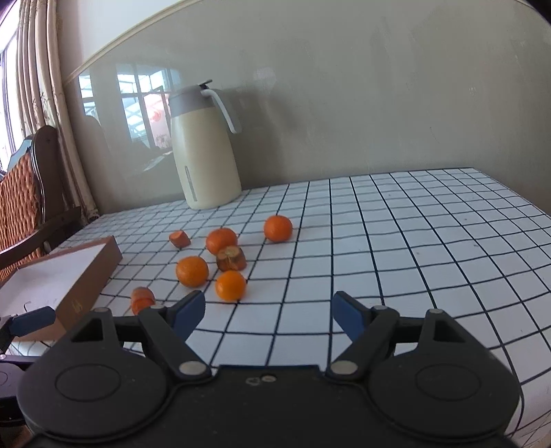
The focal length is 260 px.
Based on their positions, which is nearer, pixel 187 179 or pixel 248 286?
pixel 248 286

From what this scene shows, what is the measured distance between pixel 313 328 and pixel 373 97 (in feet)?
1.717

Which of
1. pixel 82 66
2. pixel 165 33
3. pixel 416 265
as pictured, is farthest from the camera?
pixel 82 66

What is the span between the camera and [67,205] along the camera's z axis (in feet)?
2.387

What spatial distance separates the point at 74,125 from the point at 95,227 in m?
0.427

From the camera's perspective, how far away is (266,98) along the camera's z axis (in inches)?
21.46

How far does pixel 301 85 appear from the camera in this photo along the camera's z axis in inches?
20.28

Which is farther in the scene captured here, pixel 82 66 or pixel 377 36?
pixel 82 66

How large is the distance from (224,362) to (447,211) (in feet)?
1.190

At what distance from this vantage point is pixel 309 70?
1.623ft

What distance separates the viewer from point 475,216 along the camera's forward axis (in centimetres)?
28.7

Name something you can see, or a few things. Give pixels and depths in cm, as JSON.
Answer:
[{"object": "box", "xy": [69, 275], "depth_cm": 38.1}, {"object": "mandarin", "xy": [231, 285], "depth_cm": 24.8}]

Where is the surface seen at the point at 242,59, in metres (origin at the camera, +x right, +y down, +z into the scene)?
(-0.066, -0.418, 0.509)

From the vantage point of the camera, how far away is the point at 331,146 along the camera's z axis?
56.6cm

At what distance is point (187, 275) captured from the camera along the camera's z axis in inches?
11.03

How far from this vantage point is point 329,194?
0.481m

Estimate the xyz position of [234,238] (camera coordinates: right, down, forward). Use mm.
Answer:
(-48, 5, 340)

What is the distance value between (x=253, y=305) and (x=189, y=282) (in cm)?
8.5
